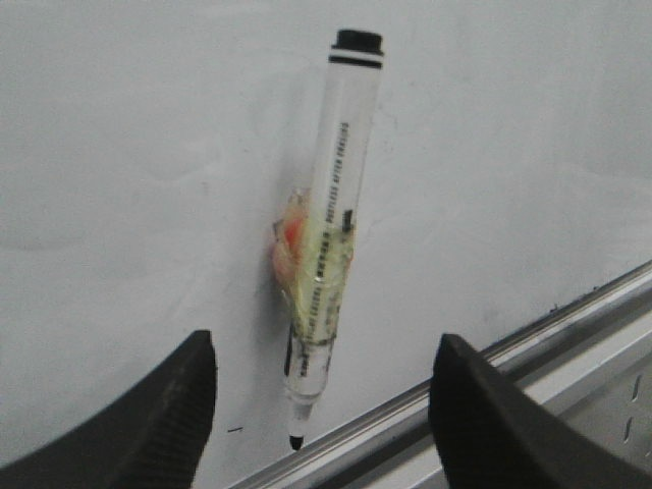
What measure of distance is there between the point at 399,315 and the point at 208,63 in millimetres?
123

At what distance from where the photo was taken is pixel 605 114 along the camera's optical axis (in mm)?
234

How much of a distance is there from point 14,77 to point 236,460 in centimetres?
14.4

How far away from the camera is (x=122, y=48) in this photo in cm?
12.7

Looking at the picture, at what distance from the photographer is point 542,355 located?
273mm

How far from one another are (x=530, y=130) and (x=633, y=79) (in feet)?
0.227

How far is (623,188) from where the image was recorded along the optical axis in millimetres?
261

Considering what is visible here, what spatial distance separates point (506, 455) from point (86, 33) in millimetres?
126

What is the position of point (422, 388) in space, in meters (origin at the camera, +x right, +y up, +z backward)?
(0.043, -0.073, -0.225)

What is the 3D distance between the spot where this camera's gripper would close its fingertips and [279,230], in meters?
0.053

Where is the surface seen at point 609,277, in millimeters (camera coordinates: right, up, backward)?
(157, -30, -282)

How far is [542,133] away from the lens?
216mm

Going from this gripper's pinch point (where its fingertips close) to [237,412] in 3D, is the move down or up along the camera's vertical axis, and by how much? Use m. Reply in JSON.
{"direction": "down", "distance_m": 0.033}

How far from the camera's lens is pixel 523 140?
0.693 ft

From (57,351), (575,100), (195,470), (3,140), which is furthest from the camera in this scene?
(575,100)

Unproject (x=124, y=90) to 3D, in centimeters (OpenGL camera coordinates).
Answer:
(-5.2, 3.4, -13.0)

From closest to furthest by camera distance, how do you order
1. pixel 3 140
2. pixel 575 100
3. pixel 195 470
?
pixel 195 470 < pixel 3 140 < pixel 575 100

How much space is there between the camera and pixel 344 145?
0.455 feet

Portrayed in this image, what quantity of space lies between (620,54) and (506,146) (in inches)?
2.93

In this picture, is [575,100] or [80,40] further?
[575,100]

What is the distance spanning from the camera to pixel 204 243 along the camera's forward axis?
0.502 ft

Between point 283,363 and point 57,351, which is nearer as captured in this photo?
point 57,351

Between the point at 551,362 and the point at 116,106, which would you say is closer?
the point at 116,106

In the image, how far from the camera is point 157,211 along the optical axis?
0.143m

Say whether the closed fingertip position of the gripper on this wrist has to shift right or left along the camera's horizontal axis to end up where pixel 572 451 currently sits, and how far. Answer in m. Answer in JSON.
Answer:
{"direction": "right", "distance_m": 0.035}

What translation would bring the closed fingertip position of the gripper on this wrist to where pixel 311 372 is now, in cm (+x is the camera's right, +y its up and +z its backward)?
(-0.4, -1.3, -4.0)

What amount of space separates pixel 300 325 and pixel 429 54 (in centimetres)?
10.2
